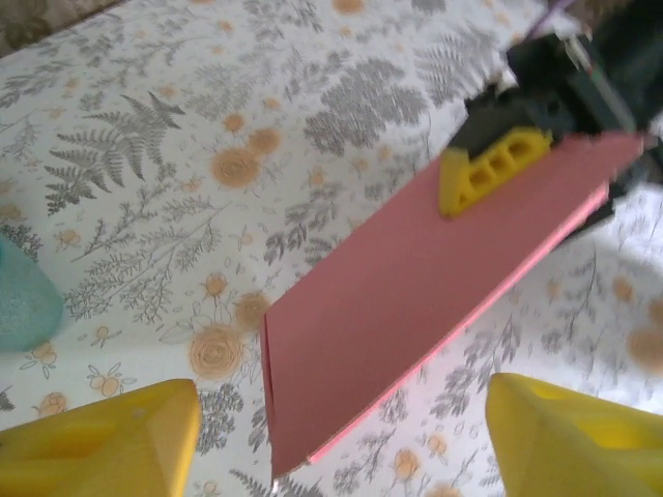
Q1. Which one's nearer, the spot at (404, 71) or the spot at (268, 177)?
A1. the spot at (268, 177)

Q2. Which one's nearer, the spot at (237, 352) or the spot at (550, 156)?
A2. the spot at (550, 156)

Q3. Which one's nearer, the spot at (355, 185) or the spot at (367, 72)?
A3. the spot at (355, 185)

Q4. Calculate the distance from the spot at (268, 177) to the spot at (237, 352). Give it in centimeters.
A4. ~16.5cm

